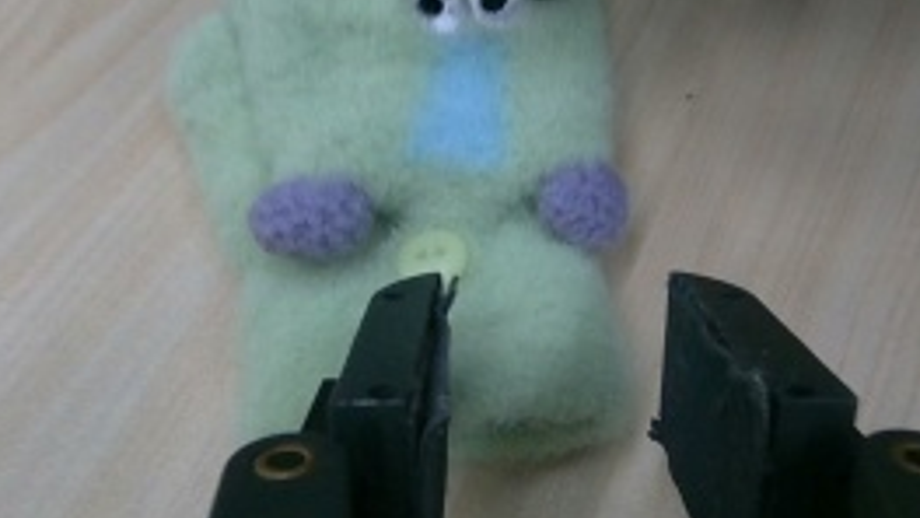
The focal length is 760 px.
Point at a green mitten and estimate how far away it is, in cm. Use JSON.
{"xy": [432, 190], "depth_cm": 12.2}
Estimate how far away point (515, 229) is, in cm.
12.3
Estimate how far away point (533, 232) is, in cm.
12.3
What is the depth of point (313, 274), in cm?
11.9
